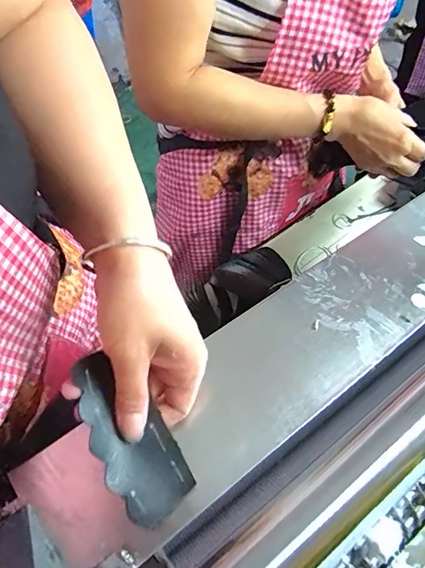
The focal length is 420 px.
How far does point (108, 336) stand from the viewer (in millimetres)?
265

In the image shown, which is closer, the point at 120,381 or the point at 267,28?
the point at 120,381

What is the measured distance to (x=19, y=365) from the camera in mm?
282

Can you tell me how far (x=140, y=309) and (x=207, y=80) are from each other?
298 millimetres

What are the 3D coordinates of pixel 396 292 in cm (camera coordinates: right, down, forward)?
(16.5, 0.7, 38.1)

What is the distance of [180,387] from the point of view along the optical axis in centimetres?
28.8

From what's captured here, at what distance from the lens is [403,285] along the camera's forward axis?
0.385 m

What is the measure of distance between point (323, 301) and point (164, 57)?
0.289 meters

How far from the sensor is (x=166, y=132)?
1.926 ft

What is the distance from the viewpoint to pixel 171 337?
268mm

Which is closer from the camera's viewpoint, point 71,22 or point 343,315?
point 71,22

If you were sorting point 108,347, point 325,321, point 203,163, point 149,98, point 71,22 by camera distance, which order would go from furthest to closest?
point 203,163 > point 149,98 > point 325,321 > point 71,22 > point 108,347

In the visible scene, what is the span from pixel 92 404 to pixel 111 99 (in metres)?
0.210

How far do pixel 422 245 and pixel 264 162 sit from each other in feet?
0.798

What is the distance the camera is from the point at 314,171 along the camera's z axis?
0.601 metres

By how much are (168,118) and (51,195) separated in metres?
0.240

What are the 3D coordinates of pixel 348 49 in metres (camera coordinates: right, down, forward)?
(0.144, -0.248, 0.450)

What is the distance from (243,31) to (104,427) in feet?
1.357

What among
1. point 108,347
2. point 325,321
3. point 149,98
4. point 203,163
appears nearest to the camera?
point 108,347

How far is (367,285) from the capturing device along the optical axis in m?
0.385

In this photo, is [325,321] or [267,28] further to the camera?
[267,28]

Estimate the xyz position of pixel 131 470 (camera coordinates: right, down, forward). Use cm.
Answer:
(-5.2, 12.0, 27.3)

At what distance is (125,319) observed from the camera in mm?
259
